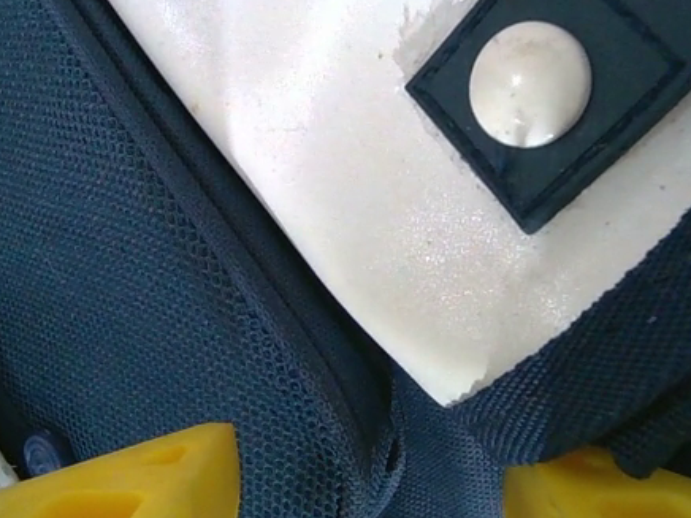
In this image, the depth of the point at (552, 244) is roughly 7.6cm.
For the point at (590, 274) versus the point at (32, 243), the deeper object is the point at (32, 243).
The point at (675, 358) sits 6.7cm from the camera.
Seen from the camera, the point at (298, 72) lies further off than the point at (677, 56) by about 3.2cm.
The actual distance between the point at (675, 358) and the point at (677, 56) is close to 3.2cm.
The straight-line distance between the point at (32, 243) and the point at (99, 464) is 7.2cm.
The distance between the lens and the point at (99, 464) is 7.9cm.
